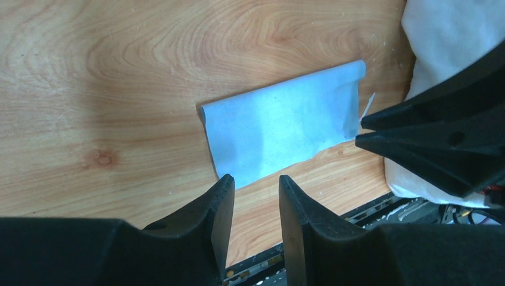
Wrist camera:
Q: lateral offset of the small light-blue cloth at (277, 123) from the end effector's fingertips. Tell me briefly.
Something like 1.5cm right.
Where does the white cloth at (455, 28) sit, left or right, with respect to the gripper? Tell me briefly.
Going by the photo, right.
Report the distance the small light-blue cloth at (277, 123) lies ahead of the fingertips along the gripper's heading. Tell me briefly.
Around 5.0cm forward.
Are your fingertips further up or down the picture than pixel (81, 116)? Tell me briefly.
In the picture, the fingertips appear further down.
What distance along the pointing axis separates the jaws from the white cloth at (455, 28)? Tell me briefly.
About 11.6cm along the axis.
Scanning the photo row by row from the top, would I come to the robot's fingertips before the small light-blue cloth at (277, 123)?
No.
